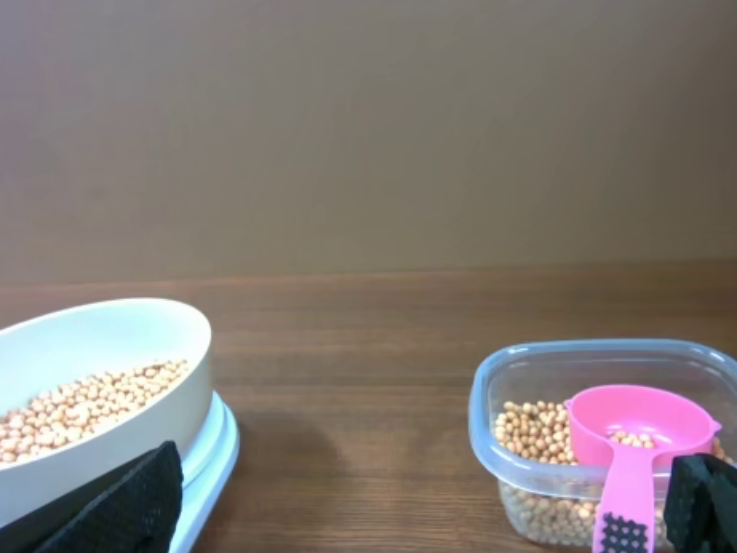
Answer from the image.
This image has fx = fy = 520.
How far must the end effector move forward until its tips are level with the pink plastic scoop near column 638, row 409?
0.178 m
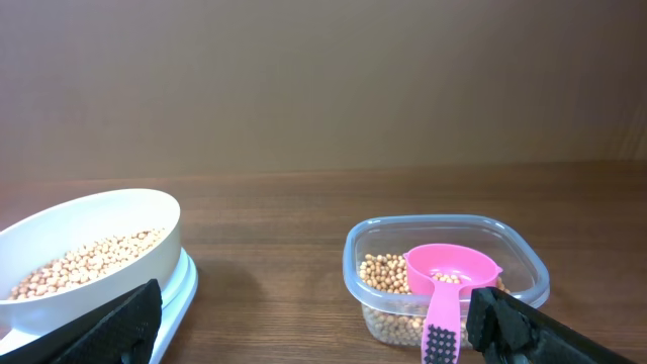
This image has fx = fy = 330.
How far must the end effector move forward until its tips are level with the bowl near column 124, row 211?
0.249 m
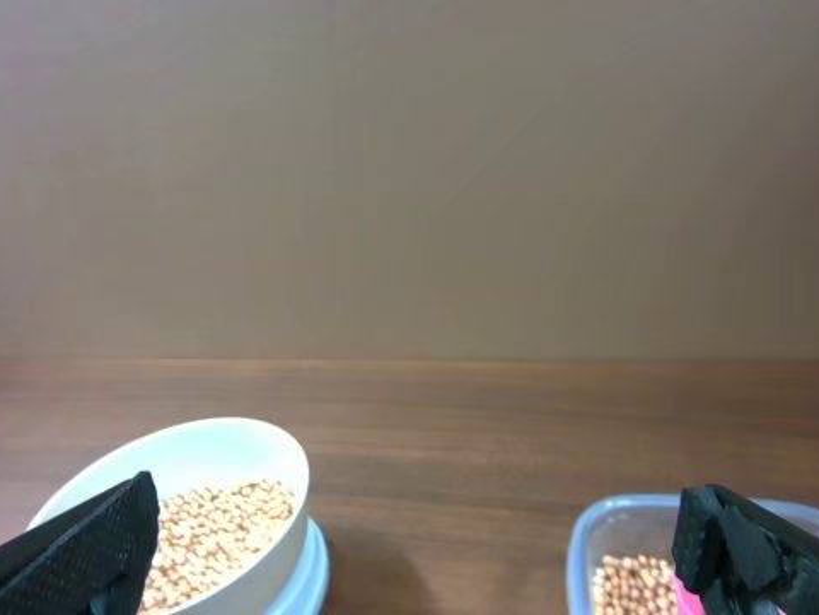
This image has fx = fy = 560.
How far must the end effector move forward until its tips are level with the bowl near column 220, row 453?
0.255 m
